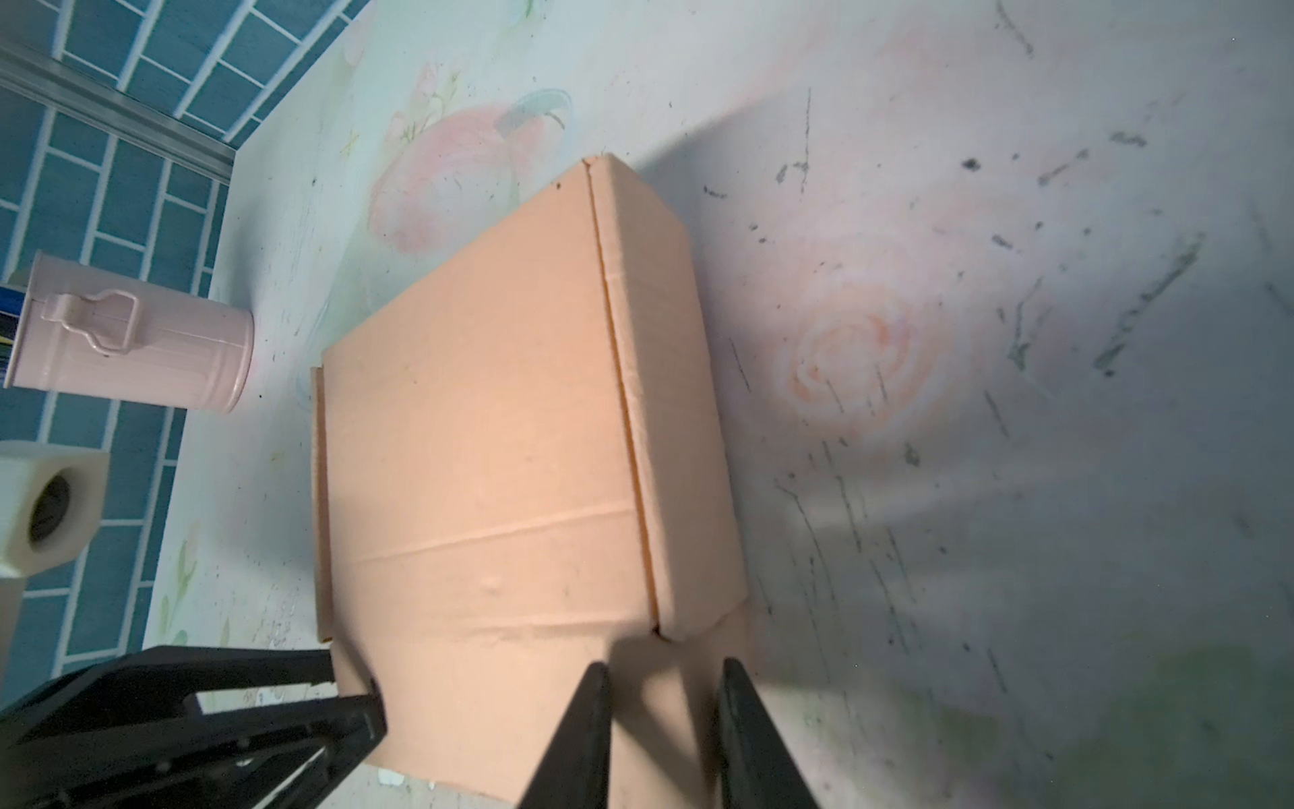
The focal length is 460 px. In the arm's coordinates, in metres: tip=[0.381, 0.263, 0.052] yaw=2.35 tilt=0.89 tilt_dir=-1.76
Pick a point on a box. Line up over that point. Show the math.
Box: at (528, 526)
Going straight down, the gripper lands at: (653, 684)
Gap right in the image ≈ -0.032 m
Gap up in the image ≈ 0.030 m
Image right, in the arm's axes = (cos(yaw), sin(yaw)) = (cos(2.35), sin(2.35)) = (-0.703, 0.711)
Image up, in the arm's axes = (-sin(yaw), cos(yaw)) = (-0.711, -0.703)
Move = gap right × image right + gap up × image up = -0.032 × (-0.703, 0.711) + 0.030 × (-0.711, -0.703) = (0.001, -0.044) m
Goal = tip + move = (0.381, 0.263) + (0.001, -0.044) = (0.382, 0.219) m
Distance to move = √(0.001² + (-0.044)²) = 0.044 m
Lined up to begin with (within 0.02 m)? 0.044 ≥ 0.02, so no
